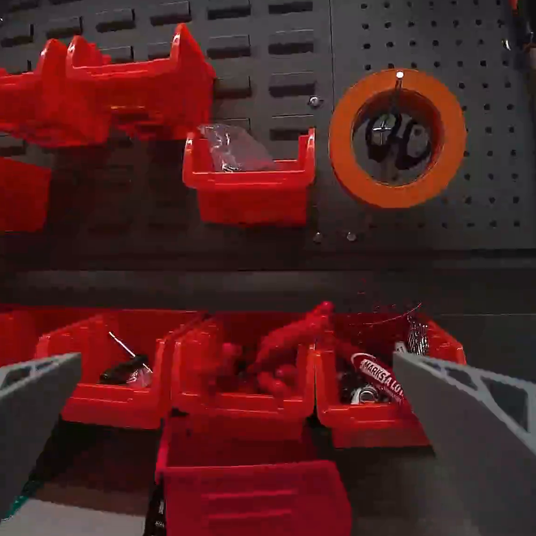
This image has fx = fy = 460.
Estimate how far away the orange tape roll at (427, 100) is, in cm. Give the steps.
Actual size ≈ 11.2 cm
Opposite edges: (329, 139), (465, 139)
Size in the image = 465 - 329 = 136 px
Depth = focal length × actual size / size in the image = 460 × 11.2 / 136 = 37.9 cm
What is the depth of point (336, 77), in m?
0.504
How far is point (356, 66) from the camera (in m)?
0.500
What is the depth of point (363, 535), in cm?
33.0
